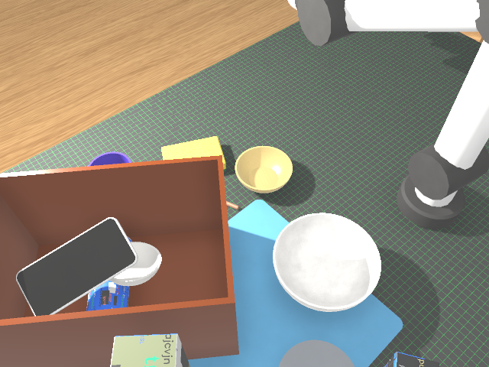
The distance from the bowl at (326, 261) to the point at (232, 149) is 10.7 inches.
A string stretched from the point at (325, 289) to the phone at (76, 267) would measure 13.3 inches.
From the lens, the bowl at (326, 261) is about 26.1 inches away.
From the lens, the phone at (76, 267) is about 21.9 inches away.
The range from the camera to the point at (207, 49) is 79.5 inches.
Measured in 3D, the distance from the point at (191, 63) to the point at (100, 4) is 27.1 inches.
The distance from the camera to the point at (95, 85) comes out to 74.0 inches.
